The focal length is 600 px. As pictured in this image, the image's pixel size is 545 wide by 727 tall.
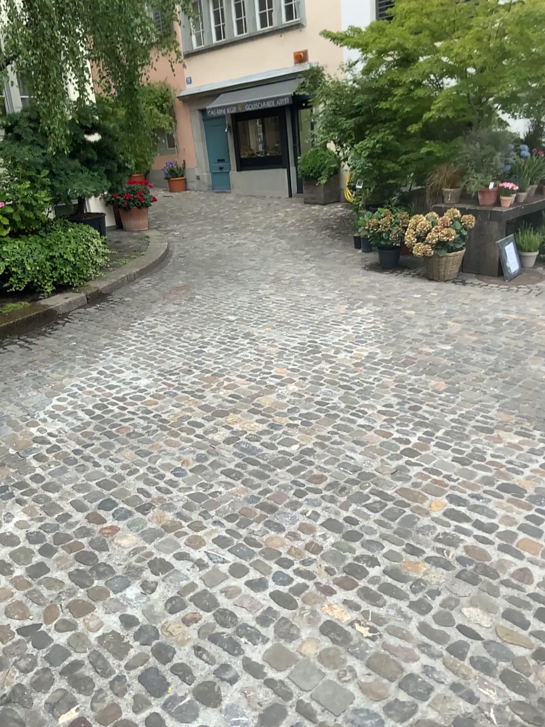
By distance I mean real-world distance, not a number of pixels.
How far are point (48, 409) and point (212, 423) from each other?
117 cm

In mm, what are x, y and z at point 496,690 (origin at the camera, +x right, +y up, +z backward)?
(676, -1002, -1807)

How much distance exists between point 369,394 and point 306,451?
0.87m

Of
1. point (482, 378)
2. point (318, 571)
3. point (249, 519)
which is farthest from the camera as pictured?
point (482, 378)

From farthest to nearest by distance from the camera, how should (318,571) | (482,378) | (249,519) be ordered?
(482,378) > (249,519) > (318,571)

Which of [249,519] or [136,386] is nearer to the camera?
[249,519]

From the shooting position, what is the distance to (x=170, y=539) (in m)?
2.58

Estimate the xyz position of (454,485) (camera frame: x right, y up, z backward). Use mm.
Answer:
(874, -622, -2883)

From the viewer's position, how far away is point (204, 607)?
219 cm

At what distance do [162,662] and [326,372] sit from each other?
271 cm

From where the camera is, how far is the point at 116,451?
3383mm

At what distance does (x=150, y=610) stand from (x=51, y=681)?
39 cm

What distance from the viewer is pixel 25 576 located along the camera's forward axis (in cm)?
239

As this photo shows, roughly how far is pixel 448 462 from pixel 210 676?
1682 mm

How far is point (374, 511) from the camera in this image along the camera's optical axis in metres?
2.72

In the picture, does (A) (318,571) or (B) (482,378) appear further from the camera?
(B) (482,378)

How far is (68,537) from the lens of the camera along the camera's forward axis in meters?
2.63

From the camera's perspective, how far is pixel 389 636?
2025mm

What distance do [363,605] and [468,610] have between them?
36cm

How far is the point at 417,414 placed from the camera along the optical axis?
3654 millimetres

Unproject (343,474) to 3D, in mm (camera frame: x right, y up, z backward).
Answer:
(365, -600, -3047)

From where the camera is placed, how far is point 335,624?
208 centimetres
